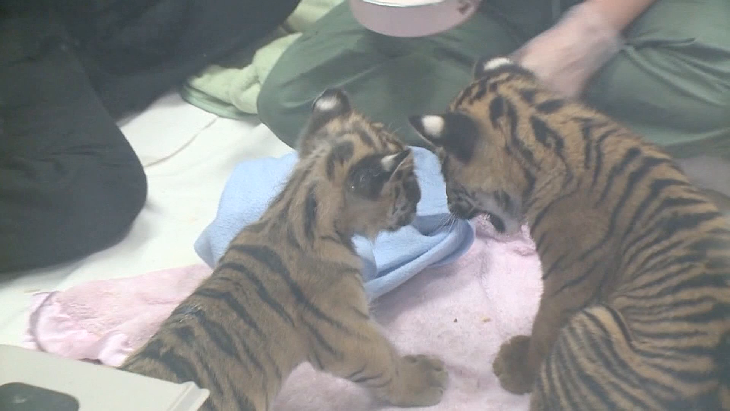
> Please report the distance between the lens and the striped tiger cub located at (303, 279).
a. 94.4 cm
b. 26.4 cm
c. 40.4 cm
d. 61.8 cm
a.
> Please tell me the depth of the blue towel located at (379, 254) as seen from the camera.
a. 111.5 cm
b. 61.8 cm
a.
> Estimate how far from the lens the pink blanket is.
a. 38.1 cm
b. 109.9 cm
c. 77.2 cm
d. 54.2 cm
b.
> Need the farther of the spot at pixel (437, 48) and the spot at pixel (268, 237) from the camera.
a. the spot at pixel (268, 237)
b. the spot at pixel (437, 48)
b.
> Compute the depth of the spot at pixel (166, 193) in camera coordinates.
a. 433.3 cm
b. 128.6 cm
c. 236.0 cm
b.
